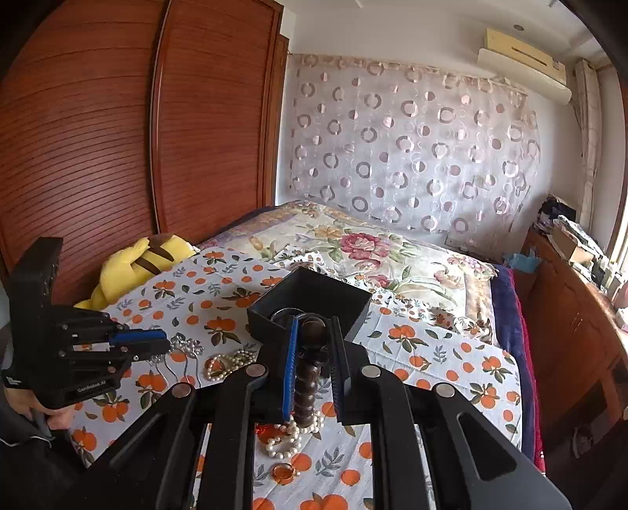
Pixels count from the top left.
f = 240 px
Find the distance between the floral quilt located at (x=353, y=243) and the camera. Measure in centimeters.

124

Out of pixel (x=428, y=122) and pixel (x=496, y=310), which is closer in?

pixel (x=496, y=310)

Is pixel (x=344, y=234) more distant from the camera than 70 cm?

Yes

